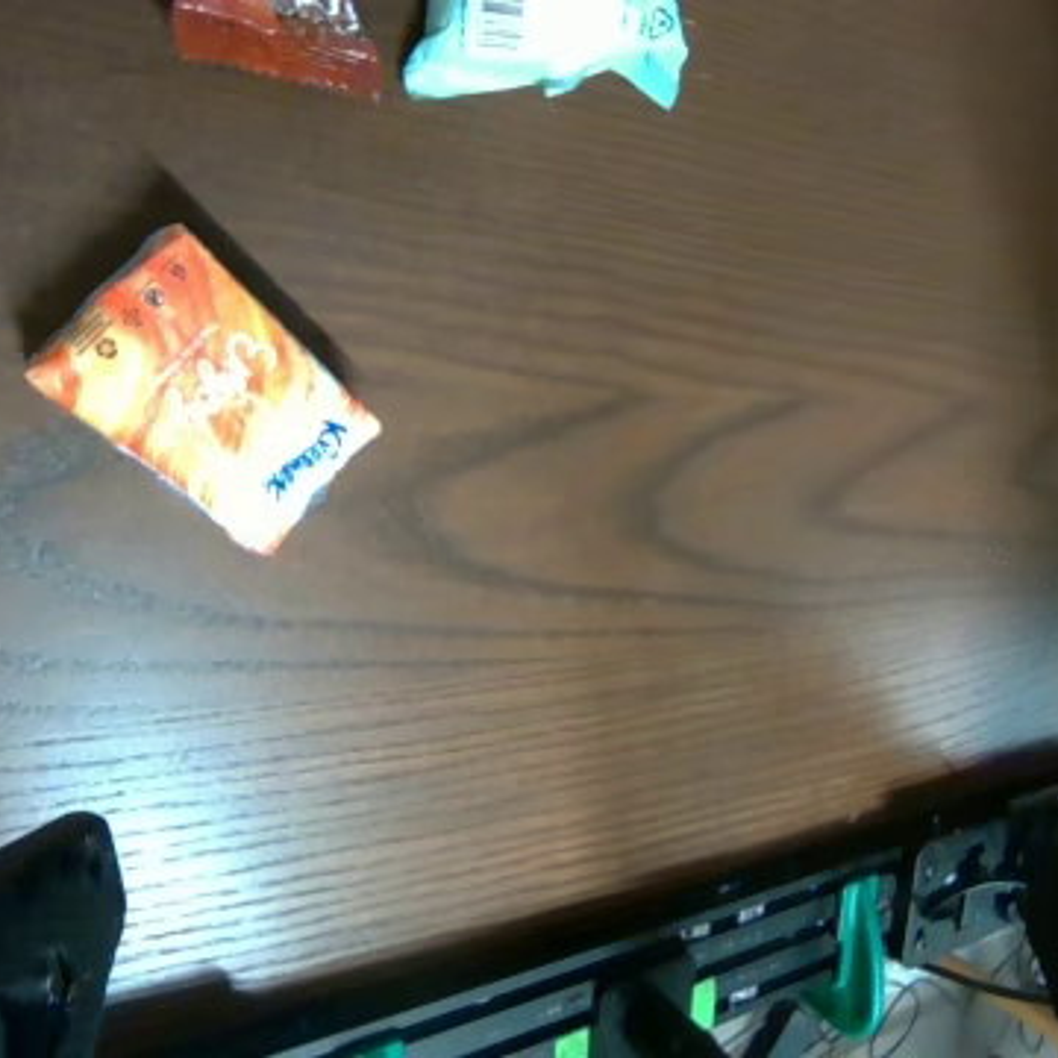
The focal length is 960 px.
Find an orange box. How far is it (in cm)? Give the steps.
Pixel: (174, 365)
Edges: (96, 293), (306, 503)
Size in pixels = √((306 - 96)² + (503 - 293)²) = 297 px
True size ≈ 7.2 cm
Distance from the camera = focal length × true size / size in pixels = 960 × 7.2 / 297 = 23.3 cm
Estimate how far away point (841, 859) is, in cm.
43.9
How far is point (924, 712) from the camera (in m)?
0.476
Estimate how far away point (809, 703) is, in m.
0.428
